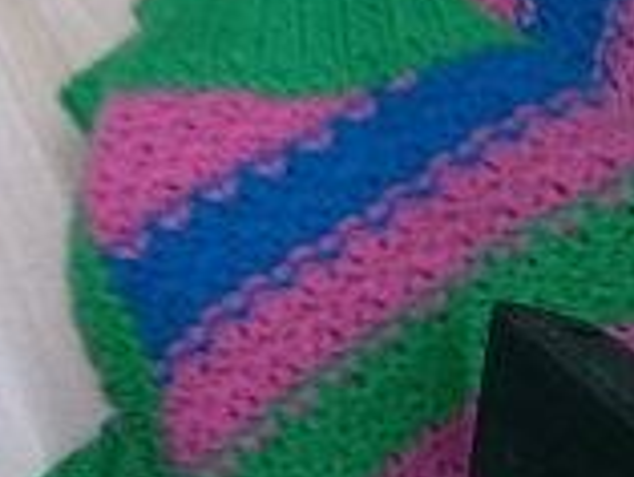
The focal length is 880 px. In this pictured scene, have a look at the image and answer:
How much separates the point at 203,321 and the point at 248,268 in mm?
12

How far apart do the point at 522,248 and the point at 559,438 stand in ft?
0.084

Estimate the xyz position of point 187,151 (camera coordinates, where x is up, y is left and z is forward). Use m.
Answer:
(0.010, 0.015, 0.098)

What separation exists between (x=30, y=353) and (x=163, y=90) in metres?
0.081

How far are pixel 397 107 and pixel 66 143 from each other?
0.256ft

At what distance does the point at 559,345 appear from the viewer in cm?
8.9

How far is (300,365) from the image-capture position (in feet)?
0.342

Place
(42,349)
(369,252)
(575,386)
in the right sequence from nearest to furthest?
(575,386) < (369,252) < (42,349)

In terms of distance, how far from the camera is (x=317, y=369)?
0.341ft

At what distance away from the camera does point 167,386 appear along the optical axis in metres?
0.091

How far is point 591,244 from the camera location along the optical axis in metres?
0.107

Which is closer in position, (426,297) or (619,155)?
(426,297)

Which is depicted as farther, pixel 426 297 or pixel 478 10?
pixel 478 10

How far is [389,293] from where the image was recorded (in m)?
0.104

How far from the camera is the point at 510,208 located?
0.108 metres

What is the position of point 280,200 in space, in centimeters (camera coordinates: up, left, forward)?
(0.5, 0.5, 11.7)

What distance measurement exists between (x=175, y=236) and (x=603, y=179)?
5.8cm

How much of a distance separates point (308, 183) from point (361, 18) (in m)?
0.026

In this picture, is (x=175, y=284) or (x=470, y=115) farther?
(x=470, y=115)

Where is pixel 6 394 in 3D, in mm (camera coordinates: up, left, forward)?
(-30, 60, 161)

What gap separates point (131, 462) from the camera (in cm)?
15.2

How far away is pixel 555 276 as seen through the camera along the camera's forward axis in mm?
106

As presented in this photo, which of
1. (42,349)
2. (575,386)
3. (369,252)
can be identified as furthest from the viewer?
(42,349)
